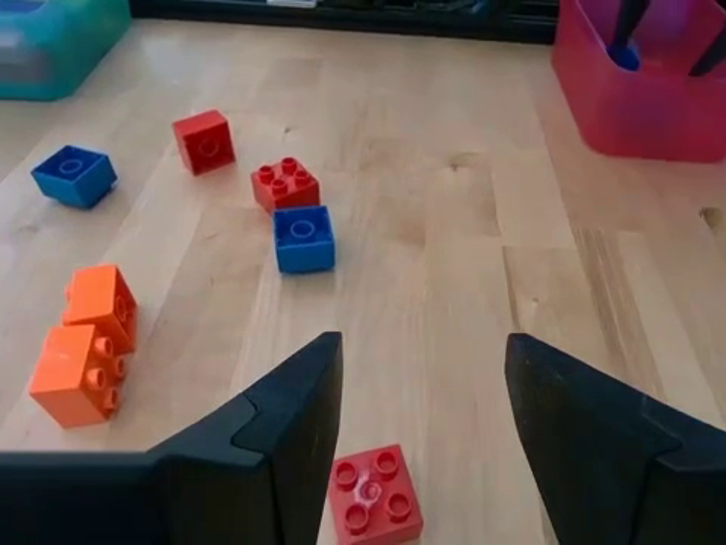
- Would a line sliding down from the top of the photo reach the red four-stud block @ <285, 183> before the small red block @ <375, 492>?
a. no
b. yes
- b. yes
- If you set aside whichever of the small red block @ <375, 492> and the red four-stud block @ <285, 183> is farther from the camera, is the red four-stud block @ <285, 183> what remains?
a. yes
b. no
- b. no
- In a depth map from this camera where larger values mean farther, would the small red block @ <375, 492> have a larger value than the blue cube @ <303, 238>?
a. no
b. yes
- a. no
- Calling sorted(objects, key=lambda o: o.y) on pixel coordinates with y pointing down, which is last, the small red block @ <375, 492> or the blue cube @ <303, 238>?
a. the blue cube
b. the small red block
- b. the small red block
